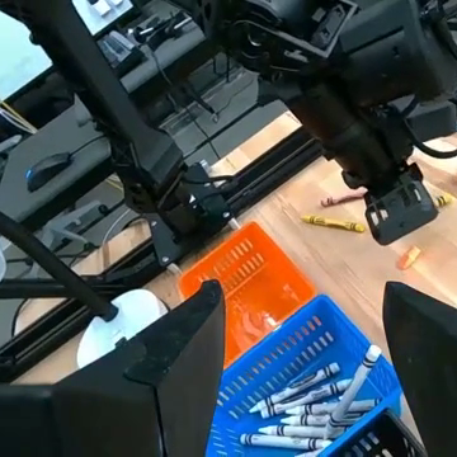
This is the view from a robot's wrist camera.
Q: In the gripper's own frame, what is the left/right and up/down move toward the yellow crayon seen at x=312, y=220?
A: 4.0 cm right, 11.7 cm down
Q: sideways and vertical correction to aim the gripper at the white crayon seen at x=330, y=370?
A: 4.1 cm right, 19.0 cm down
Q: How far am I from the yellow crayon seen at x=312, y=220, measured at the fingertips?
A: 41.3 cm
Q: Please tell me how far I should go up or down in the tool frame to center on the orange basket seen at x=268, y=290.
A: 17.6 cm down
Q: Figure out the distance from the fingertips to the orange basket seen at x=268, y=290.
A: 36.8 cm
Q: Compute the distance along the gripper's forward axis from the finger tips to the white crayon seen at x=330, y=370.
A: 20.1 cm
